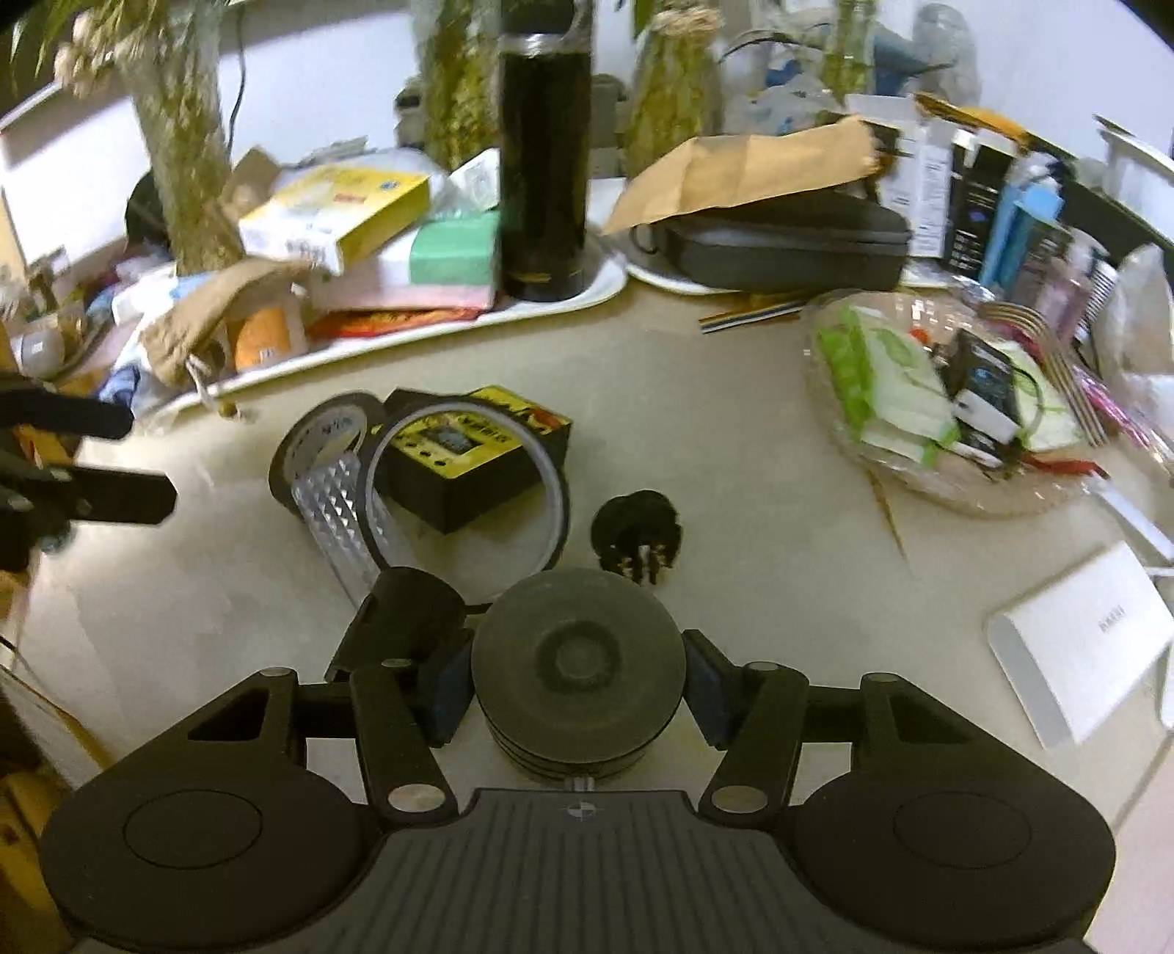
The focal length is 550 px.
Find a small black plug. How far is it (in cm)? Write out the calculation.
Position in the image: (639, 536)
Edge pixels: (594, 515), (678, 550)
Apparent size = √((678 - 594)² + (550 - 515)²) = 91 px
True size ≈ 3.9 cm
Distance from the camera = focal length · true size / apparent size = 550 · 3.9 / 91 = 23.6 cm
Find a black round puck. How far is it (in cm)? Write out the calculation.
Position in the image: (577, 661)
Edge pixels: (472, 671), (685, 671)
Apparent size = 685 - 472 = 213 px
True size ≈ 4.7 cm
Distance from the camera = focal length · true size / apparent size = 550 · 4.7 / 213 = 12.1 cm
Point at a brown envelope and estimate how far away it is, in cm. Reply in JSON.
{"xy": [749, 169], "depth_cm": 32.2}
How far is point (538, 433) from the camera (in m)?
0.227
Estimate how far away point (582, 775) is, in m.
0.109
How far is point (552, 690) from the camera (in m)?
0.113
